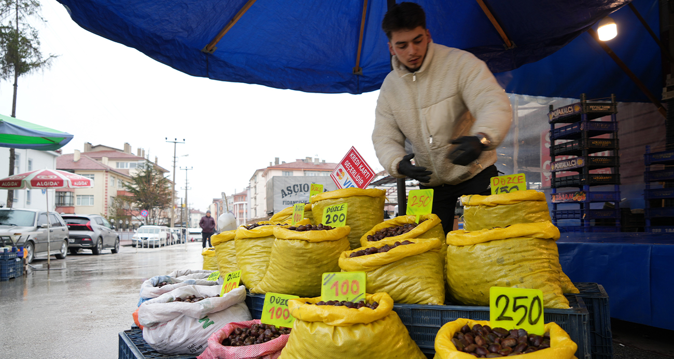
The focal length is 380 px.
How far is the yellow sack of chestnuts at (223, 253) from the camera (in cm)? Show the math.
Edges: (222, 231), (225, 277)
True size ~ 37.1 cm
Apparent size = sqrt((225 - 222)**2 + (277 - 231)**2) = 46 px
Distance = focal length * true size / apparent size = 380 * 37.1 / 46 = 306.5 cm
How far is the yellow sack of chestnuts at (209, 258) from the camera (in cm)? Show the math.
Edges: (209, 247), (210, 270)
True size ~ 23.7 cm
Apparent size = sqrt((210 - 209)**2 + (270 - 247)**2) = 23 px
Distance = focal length * true size / apparent size = 380 * 23.7 / 23 = 391.6 cm
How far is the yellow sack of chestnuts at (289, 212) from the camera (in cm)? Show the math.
Edges: (269, 220), (312, 213)
True size ~ 38.6 cm
Apparent size = sqrt((312 - 269)**2 + (220 - 213)**2) = 44 px
Distance = focal length * true size / apparent size = 380 * 38.6 / 44 = 333.4 cm
